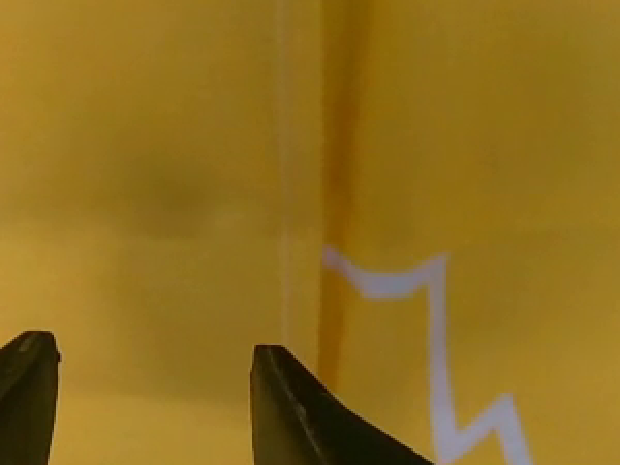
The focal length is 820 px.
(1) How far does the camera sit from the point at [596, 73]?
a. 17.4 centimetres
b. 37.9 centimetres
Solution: a
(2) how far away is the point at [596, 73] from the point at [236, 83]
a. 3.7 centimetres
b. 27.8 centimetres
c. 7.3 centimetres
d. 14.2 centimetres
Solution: c
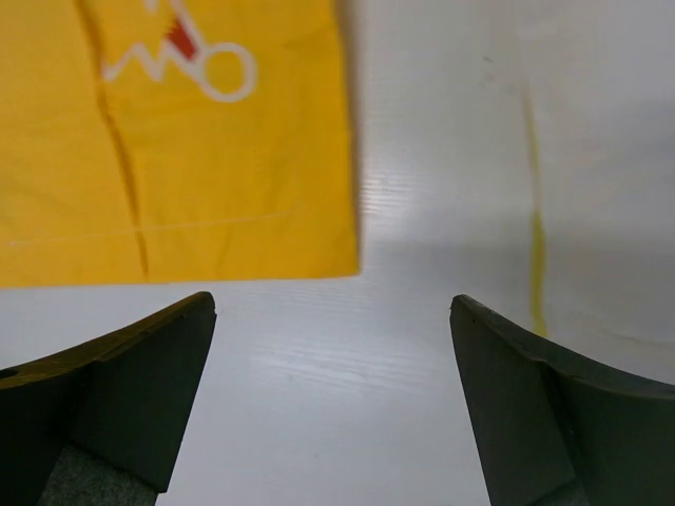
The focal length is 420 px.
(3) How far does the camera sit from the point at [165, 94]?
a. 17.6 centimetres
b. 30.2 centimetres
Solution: b
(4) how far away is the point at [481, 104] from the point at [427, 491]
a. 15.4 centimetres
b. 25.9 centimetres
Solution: b
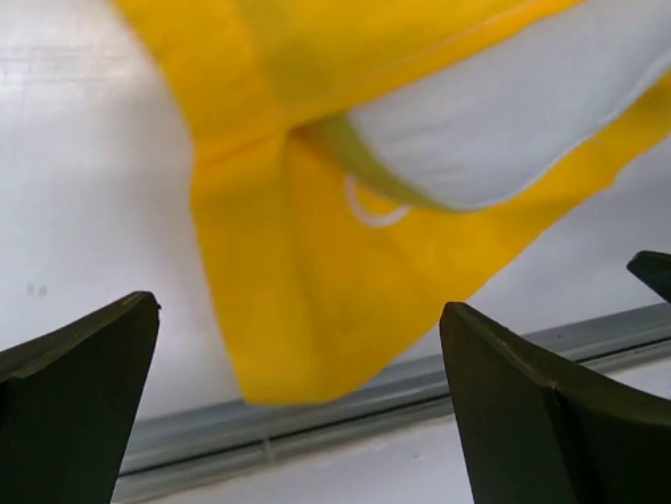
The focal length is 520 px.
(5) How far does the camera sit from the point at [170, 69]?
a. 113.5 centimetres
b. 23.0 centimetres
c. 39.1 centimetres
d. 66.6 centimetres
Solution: b
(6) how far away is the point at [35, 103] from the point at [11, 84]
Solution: 1.2 centimetres.
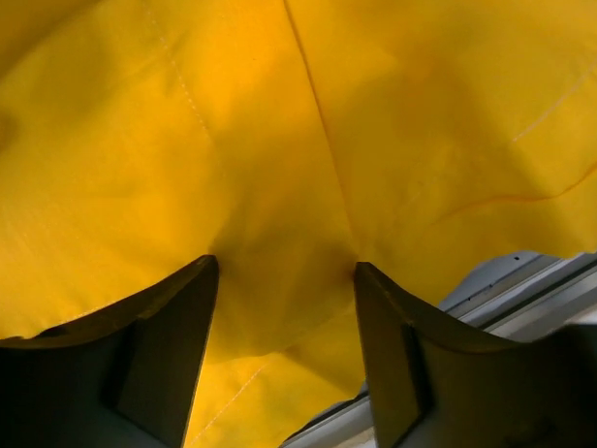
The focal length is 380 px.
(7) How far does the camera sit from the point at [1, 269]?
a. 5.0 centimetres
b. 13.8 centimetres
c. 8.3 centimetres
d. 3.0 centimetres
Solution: b
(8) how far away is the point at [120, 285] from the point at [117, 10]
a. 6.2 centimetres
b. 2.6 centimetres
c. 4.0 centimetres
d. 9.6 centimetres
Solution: d
